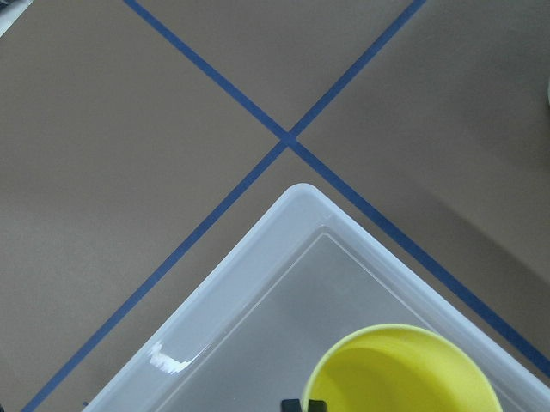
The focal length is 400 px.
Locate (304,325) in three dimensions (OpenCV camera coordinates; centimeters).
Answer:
(2.5, 10.0, 33.9)

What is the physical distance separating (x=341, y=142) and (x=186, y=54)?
0.653ft

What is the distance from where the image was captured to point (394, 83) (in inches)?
14.31

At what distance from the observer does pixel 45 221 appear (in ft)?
1.413

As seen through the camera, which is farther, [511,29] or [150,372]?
[511,29]

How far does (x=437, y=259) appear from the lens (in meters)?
0.324

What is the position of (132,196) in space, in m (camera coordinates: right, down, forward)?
(-0.146, -0.012, 0.409)

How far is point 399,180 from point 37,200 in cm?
38.1

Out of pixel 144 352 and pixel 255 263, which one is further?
pixel 255 263

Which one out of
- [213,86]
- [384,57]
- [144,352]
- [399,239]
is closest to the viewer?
[144,352]

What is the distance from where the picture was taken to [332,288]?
1.113 ft

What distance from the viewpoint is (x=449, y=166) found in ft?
1.104

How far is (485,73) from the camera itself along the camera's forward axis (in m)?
0.345

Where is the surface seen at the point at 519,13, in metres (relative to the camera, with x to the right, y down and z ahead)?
(0.214, -0.171, 0.348)

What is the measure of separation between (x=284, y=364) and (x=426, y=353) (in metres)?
0.160

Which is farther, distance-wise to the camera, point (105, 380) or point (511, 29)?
point (105, 380)

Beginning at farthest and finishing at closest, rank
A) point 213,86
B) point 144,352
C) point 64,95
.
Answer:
point 64,95
point 213,86
point 144,352

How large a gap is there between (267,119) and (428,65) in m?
0.154

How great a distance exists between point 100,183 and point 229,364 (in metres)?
0.230

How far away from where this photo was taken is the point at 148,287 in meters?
0.384

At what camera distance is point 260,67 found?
40.3cm

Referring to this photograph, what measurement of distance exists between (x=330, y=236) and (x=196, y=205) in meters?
0.134

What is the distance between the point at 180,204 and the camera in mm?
393
